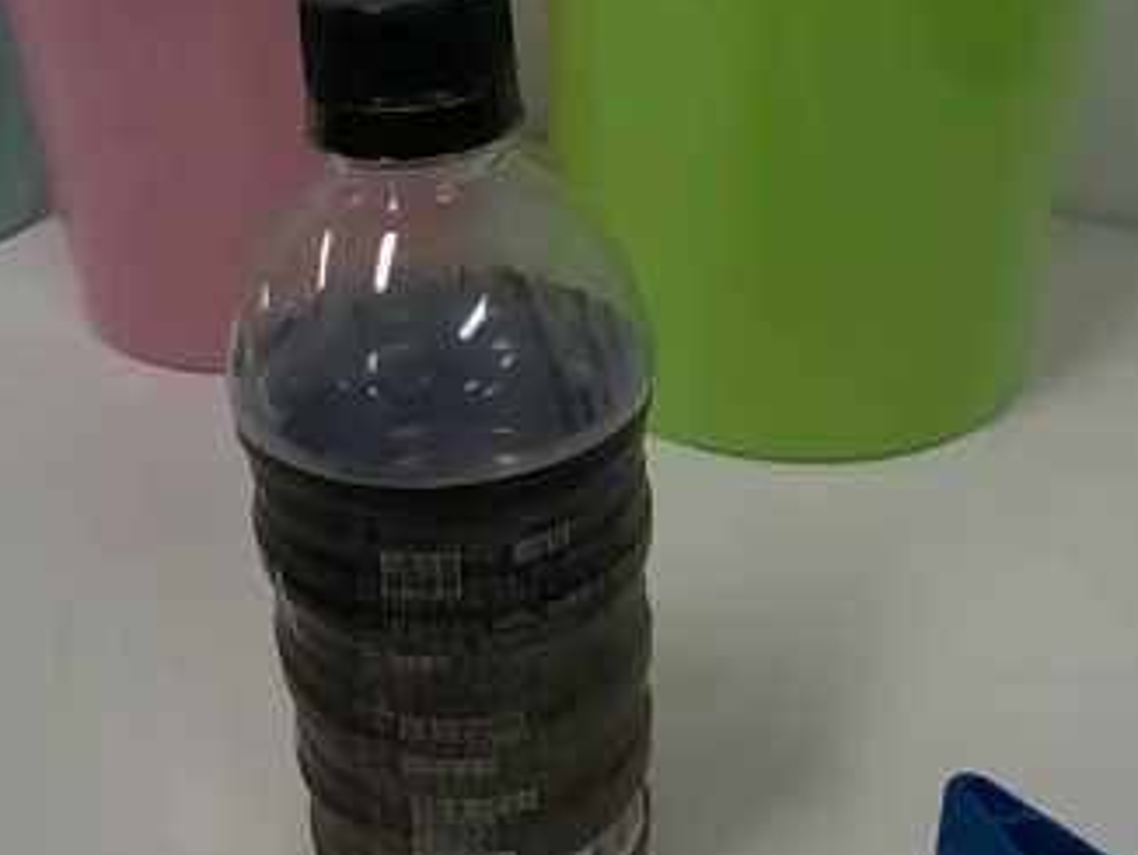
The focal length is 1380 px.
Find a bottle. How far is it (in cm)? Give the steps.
Pixel: (438, 406)
Edge pixels: (253, 464), (644, 464)
Size in pixels = 644 - 253 = 391 px
Actual size: about 6.1 cm
Distance = focal length * actual size / size in pixels = 1380 * 6.1 / 391 = 21.5 cm
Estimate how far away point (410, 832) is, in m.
0.241
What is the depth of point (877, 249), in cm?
36.3
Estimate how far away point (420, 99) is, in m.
0.185
